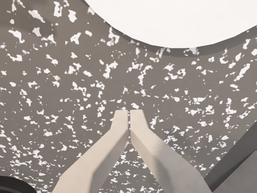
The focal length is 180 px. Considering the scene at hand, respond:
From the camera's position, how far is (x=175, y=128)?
0.238 meters

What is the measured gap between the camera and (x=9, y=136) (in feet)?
0.816

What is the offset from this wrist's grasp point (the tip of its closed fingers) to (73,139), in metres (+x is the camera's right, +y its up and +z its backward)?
(-0.075, -0.045, -0.133)

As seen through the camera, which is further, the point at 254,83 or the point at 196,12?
the point at 254,83

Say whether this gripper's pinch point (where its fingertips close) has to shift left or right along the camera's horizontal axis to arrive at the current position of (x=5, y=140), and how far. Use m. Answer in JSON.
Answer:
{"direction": "left", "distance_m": 0.169}

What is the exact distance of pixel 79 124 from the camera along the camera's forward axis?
0.777 ft

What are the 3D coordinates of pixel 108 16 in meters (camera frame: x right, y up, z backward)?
(-0.017, 0.067, -0.155)

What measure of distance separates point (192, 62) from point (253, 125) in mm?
1087

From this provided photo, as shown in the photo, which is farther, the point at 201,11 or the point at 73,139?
the point at 73,139

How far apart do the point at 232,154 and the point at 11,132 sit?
1.271m

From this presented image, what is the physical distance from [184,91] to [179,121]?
43 mm

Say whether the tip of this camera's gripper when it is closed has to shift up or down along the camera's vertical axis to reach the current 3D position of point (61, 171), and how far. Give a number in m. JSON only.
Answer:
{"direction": "down", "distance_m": 0.102}

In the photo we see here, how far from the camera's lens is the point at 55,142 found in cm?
25.3

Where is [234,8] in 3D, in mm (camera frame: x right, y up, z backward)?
(88, 73, -154)

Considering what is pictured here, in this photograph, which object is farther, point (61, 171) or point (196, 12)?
point (61, 171)

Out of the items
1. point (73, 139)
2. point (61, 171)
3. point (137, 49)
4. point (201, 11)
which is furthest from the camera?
point (61, 171)

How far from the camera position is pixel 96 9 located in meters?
0.152

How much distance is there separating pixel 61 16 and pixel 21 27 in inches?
1.61

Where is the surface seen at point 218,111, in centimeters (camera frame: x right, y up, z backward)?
(10.9, -1.8, -22.3)

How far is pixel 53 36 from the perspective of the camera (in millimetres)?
180

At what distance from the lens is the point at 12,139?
0.824 ft

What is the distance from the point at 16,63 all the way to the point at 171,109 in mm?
179

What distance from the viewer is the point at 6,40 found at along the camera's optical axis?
0.599 feet

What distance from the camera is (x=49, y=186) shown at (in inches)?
11.97

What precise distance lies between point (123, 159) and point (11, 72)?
0.182 meters

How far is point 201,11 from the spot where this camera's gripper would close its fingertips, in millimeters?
113

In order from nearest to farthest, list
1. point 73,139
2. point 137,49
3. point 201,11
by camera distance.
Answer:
point 201,11 → point 137,49 → point 73,139
